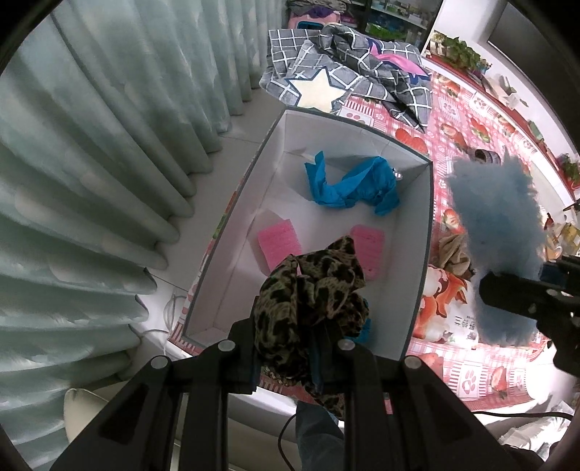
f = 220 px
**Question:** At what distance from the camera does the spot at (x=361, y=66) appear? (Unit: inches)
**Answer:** 12.2 inches

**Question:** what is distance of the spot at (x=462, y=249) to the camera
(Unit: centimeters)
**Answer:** 23.2 centimeters

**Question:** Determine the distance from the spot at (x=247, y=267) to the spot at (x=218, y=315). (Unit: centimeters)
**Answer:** 7.2 centimeters

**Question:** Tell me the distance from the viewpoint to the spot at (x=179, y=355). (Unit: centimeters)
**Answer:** 76.0 centimeters

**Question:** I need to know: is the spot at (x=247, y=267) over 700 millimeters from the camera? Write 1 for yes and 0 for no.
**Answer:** 0

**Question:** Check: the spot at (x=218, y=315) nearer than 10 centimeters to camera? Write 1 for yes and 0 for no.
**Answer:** 0

